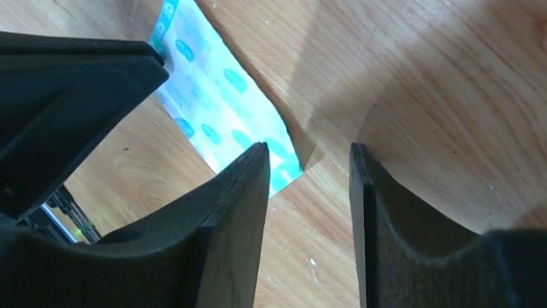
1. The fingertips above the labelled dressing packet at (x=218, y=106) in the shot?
No.
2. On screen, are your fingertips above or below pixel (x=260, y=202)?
Above.
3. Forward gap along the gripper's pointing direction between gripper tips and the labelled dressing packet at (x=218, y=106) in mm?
35 millimeters.
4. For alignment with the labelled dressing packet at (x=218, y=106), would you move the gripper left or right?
Left.
